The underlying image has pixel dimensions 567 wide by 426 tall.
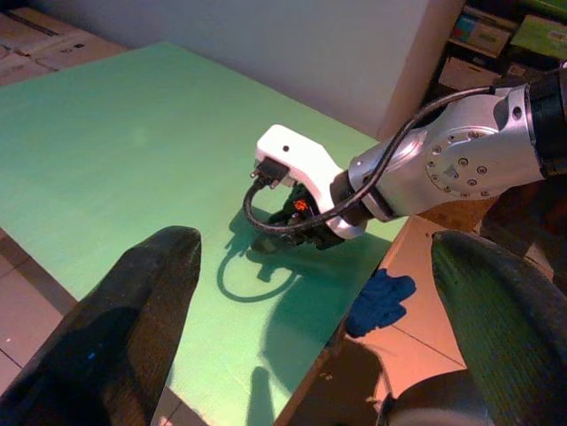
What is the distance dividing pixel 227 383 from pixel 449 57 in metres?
0.87

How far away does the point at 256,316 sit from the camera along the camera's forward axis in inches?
12.73

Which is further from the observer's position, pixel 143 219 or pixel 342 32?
pixel 342 32

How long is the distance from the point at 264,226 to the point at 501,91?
0.610 feet

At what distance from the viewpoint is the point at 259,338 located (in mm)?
310

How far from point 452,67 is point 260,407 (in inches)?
34.05

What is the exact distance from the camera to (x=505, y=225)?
111.1 cm

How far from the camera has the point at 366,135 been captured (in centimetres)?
58.1

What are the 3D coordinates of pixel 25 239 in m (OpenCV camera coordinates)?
(-0.248, 0.020, 0.336)

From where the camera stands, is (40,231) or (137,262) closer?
(137,262)

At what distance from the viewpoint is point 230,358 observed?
0.968ft

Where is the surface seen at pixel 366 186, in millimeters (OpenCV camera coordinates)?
(55, -21, 251)

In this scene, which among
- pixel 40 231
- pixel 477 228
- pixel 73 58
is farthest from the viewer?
pixel 477 228

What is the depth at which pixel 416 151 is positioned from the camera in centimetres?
23.7

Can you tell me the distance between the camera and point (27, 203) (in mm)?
363

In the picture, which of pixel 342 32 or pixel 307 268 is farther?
pixel 342 32

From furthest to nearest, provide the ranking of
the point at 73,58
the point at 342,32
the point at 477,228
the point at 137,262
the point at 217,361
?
the point at 477,228 → the point at 73,58 → the point at 342,32 → the point at 217,361 → the point at 137,262

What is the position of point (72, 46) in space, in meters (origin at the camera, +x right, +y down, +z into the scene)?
(-0.439, -0.347, 0.722)

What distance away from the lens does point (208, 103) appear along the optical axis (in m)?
0.56

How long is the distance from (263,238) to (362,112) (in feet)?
1.09

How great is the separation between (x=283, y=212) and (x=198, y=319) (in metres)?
0.12

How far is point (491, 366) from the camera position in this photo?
0.239 feet

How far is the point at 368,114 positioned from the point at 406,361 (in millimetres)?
569
